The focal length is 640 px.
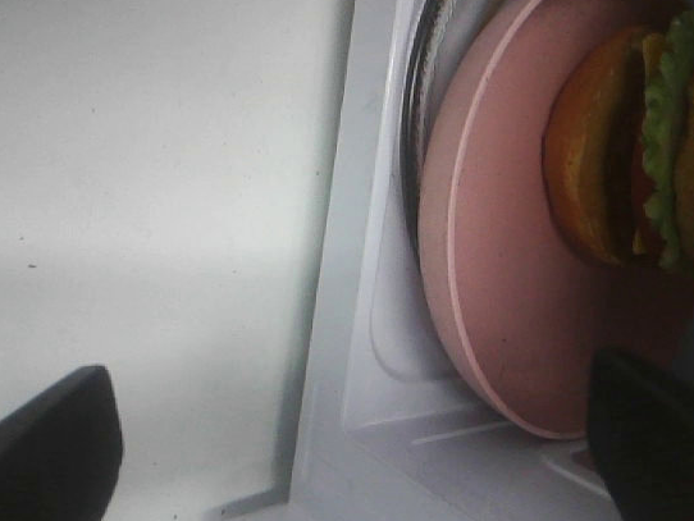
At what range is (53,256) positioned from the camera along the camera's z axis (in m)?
0.211

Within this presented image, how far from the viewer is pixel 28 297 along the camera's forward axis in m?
0.209

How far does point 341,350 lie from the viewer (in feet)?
0.825

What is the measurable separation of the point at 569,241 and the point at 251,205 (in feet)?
0.501

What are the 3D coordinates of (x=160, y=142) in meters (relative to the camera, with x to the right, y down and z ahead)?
(-0.066, -0.042, 0.225)

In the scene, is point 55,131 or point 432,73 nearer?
point 55,131

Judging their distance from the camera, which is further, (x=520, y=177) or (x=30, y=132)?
(x=520, y=177)

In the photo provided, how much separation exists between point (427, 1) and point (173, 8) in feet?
0.301

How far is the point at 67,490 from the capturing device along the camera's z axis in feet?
0.371

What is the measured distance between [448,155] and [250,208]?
0.268 feet

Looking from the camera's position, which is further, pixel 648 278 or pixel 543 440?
pixel 648 278

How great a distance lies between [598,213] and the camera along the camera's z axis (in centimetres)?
27.5

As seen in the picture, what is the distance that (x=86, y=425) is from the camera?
0.119m

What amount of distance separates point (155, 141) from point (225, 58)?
0.041 m

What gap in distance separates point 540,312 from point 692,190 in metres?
0.090

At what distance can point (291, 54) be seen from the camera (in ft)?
0.815

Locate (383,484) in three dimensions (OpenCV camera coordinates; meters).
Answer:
(0.013, 0.081, 0.236)

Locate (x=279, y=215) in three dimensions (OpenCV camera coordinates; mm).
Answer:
(-27, -18, 261)

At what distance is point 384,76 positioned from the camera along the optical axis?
0.236 meters

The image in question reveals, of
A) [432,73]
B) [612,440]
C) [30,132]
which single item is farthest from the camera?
[432,73]

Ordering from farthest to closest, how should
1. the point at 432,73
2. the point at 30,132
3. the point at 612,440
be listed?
1. the point at 432,73
2. the point at 30,132
3. the point at 612,440

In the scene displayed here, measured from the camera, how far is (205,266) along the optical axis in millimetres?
245

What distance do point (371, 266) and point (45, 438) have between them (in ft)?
0.501
